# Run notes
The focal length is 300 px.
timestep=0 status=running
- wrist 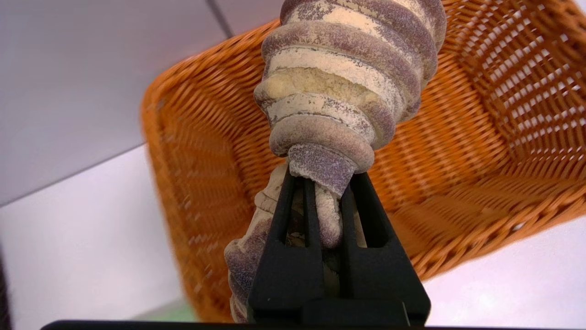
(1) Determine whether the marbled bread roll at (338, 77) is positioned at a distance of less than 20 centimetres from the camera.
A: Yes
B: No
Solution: A
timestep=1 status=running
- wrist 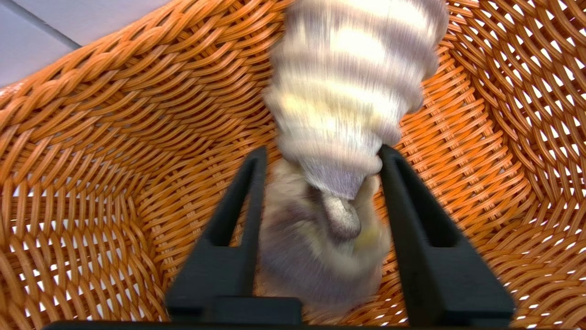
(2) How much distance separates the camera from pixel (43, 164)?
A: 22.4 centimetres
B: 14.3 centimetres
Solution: B
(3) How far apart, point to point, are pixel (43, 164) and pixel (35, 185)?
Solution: 1.2 centimetres
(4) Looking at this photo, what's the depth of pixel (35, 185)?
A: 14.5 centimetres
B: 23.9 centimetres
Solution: A
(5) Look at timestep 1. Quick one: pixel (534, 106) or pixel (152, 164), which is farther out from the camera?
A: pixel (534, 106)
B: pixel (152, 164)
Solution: B
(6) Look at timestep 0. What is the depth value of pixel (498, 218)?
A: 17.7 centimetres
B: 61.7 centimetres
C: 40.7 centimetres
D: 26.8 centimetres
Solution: A
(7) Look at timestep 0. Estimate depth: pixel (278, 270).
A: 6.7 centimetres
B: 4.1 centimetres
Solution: A
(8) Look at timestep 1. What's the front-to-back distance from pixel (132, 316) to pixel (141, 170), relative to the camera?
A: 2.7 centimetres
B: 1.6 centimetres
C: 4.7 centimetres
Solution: A
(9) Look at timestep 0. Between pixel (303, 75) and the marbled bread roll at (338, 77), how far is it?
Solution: 1.2 centimetres
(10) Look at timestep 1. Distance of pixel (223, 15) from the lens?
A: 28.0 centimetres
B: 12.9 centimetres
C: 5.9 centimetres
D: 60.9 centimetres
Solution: B
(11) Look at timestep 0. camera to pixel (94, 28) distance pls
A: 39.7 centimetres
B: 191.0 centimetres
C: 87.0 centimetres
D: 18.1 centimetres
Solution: D
